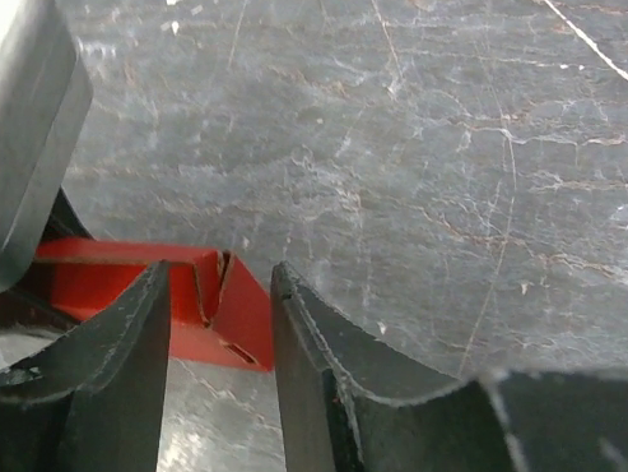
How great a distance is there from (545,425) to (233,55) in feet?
0.998

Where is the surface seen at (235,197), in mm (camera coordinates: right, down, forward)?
(-40, -19, 271)

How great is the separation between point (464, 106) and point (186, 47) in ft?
0.530

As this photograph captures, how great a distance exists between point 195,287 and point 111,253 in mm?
31

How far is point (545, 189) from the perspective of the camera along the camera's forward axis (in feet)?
0.822

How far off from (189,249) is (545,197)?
15.9 cm

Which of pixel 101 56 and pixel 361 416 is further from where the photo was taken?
pixel 101 56

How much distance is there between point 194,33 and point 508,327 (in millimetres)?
235

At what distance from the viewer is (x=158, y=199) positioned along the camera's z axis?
0.911ft

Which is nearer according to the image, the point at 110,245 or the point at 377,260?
the point at 110,245

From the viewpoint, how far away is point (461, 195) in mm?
255

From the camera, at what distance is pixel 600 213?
0.797 ft

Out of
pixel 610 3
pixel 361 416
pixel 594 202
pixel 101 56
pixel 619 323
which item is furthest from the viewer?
pixel 101 56

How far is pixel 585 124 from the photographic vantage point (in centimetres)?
26.1

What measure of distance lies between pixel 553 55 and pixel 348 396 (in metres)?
0.260

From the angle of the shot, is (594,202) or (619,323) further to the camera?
(594,202)

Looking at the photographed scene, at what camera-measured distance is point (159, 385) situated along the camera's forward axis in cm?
11.8

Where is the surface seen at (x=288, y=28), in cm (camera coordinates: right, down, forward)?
(-1.5, -11.9, 31.1)

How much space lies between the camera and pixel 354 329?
0.325ft

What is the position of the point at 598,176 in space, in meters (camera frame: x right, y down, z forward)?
(0.117, -0.025, 0.250)

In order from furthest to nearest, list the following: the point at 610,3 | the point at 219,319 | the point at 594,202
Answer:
the point at 610,3 > the point at 594,202 > the point at 219,319

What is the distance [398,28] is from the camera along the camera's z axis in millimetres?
299

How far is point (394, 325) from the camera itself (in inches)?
9.27
